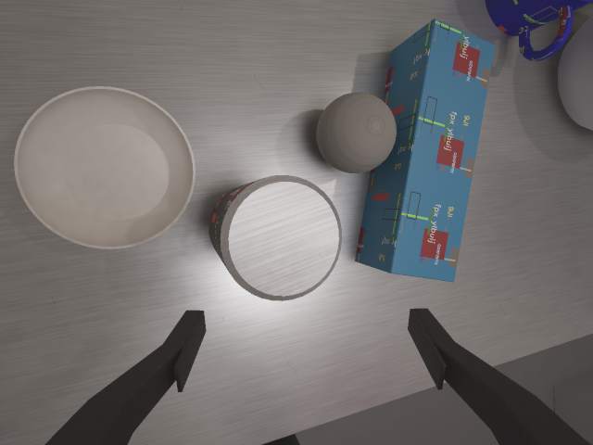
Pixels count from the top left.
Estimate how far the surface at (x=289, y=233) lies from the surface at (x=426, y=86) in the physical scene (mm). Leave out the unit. 179
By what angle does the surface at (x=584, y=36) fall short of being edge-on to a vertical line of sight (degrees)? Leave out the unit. 19
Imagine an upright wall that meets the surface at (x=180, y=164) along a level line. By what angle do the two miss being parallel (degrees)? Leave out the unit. 45
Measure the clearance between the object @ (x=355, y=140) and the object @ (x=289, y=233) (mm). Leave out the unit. 46
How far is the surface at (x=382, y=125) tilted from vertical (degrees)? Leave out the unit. 80
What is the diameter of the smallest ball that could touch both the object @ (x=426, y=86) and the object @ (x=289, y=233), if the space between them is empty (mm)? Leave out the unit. 69
